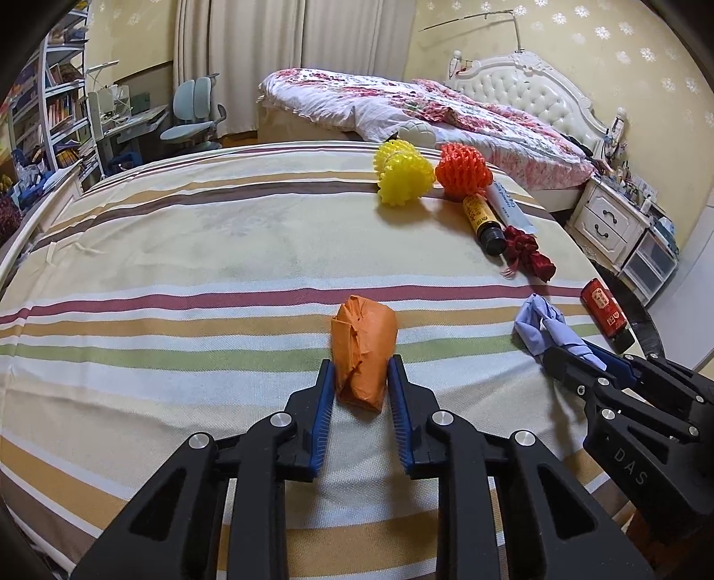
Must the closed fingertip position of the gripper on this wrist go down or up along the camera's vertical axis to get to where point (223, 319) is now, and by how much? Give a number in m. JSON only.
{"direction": "up", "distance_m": 0.024}

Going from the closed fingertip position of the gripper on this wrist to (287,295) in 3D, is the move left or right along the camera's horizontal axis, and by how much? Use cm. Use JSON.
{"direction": "left", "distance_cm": 4.3}

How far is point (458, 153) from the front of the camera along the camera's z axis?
0.693ft

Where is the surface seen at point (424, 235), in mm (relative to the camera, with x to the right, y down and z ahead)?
(51, -52, 212)

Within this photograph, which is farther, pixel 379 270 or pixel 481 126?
pixel 481 126

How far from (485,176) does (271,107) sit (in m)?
1.61

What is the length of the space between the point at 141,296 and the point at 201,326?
0.06m

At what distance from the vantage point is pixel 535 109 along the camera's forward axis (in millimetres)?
1526

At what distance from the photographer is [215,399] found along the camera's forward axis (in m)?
0.11

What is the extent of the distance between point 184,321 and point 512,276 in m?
0.23

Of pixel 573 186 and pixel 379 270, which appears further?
pixel 573 186

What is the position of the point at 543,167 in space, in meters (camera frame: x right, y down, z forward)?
(0.808, -0.584, 0.904)

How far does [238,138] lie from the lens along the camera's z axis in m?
2.20

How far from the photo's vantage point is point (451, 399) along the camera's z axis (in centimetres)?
12.3

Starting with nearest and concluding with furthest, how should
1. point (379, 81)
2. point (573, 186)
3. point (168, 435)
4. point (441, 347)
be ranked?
point (168, 435)
point (441, 347)
point (573, 186)
point (379, 81)

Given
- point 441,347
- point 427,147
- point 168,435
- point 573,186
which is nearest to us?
point 168,435

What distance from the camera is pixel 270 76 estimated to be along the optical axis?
1.32 m

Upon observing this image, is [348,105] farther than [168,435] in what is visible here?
Yes

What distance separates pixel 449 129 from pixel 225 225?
70.6cm

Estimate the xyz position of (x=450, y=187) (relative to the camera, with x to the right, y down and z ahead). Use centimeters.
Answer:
(8.2, -10.3, 22.6)

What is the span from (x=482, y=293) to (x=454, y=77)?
124.96 inches

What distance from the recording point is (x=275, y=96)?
1127 mm

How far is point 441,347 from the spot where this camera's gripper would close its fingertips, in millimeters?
47

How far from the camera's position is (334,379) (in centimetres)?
11.1

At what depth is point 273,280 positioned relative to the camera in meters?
0.16

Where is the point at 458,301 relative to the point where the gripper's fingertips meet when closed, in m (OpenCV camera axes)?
(0.063, -0.034, 0.037)

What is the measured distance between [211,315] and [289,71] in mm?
2007
